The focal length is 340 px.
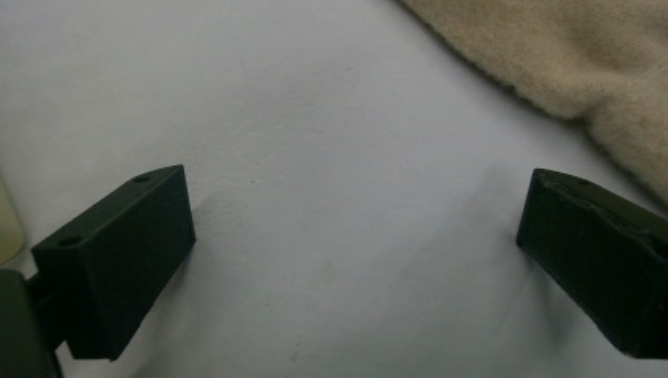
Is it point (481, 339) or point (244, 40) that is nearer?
point (481, 339)

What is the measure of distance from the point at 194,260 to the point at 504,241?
0.089 m

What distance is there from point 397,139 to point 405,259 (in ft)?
0.131

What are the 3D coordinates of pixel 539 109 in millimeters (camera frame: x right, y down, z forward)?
(73, -28, 121)

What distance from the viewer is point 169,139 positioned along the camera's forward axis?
110mm

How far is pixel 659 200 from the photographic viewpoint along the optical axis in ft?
0.348

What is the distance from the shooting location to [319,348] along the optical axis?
3.38 inches

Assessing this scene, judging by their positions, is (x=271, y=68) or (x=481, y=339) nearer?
(x=481, y=339)

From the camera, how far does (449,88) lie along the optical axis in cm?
12.3

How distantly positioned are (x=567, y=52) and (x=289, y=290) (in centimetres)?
12.1

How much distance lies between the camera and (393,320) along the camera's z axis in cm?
8.9

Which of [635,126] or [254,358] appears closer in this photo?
[254,358]

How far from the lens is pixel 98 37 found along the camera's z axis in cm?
12.7

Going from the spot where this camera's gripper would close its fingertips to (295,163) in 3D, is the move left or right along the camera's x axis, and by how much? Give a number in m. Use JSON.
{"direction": "left", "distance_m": 0.022}

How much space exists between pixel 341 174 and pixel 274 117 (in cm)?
3.1

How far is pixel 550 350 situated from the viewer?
87 millimetres

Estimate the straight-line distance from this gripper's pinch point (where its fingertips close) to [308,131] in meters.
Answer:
0.028

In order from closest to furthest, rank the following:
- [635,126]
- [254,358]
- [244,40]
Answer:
[254,358] < [635,126] < [244,40]

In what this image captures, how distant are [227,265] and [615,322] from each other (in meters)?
0.086

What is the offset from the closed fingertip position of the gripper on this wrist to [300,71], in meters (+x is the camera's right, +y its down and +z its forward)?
(-0.022, -0.045, 0.012)

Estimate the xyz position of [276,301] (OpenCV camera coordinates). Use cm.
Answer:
(-1.5, 3.0, 9.0)

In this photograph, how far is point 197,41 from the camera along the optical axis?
0.420ft

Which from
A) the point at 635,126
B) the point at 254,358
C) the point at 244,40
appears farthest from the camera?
the point at 244,40

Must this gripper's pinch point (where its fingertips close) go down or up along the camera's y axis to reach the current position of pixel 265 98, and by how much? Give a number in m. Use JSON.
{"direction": "up", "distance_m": 0.033}

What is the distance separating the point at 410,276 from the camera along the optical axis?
0.094 metres

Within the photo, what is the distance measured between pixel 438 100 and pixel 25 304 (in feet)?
0.390

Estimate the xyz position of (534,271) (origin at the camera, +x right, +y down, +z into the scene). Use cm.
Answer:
(5.7, 2.3, 9.6)
